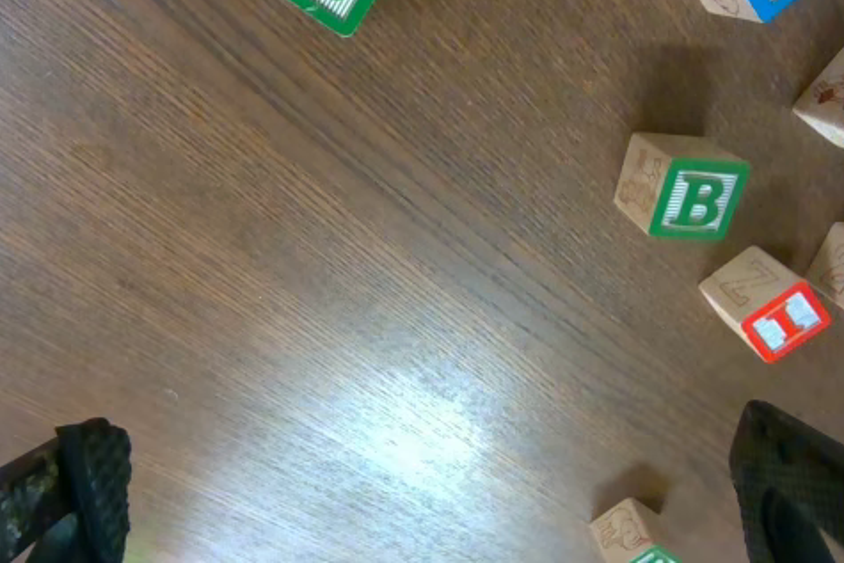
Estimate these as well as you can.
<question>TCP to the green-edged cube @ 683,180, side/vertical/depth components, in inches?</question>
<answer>4 inches right, then 0 inches up, then 5 inches forward</answer>
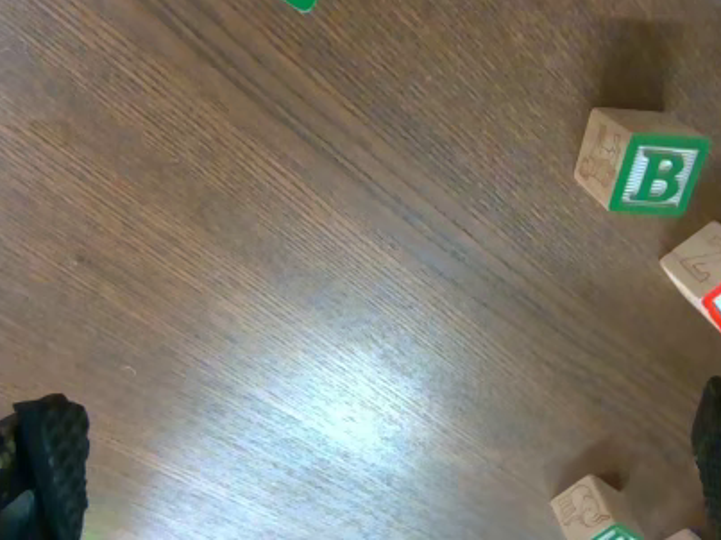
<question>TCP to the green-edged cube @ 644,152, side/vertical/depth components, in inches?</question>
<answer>4 inches right, then 0 inches up, then 5 inches forward</answer>
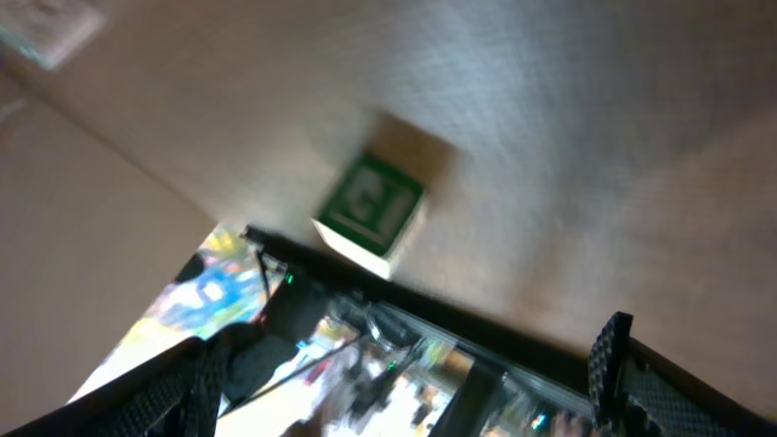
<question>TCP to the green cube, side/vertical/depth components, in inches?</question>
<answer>0 inches left, then 1 inch up, then 2 inches forward</answer>
